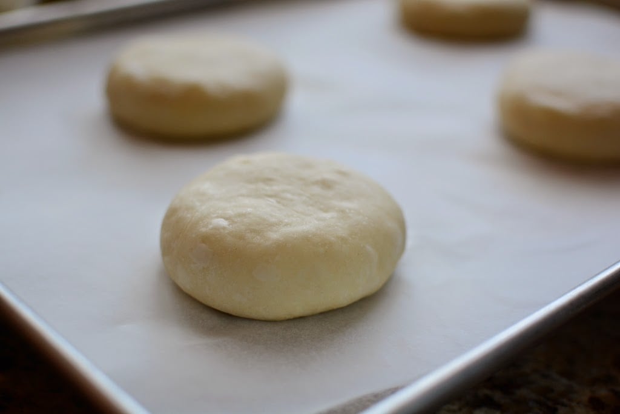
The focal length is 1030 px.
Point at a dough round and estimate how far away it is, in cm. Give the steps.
Location: (281, 236)
Opposite edges: (160, 240), (404, 233)
Apparent size = sqrt((404 - 160)^2 + (240 - 233)^2) = 244 px
Real size: about 8.5 cm
Distance = focal length * real size / apparent size = 1030 * 8.5 / 244 = 35.9 cm
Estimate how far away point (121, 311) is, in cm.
35.2
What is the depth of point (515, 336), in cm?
31.1
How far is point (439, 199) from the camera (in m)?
0.426
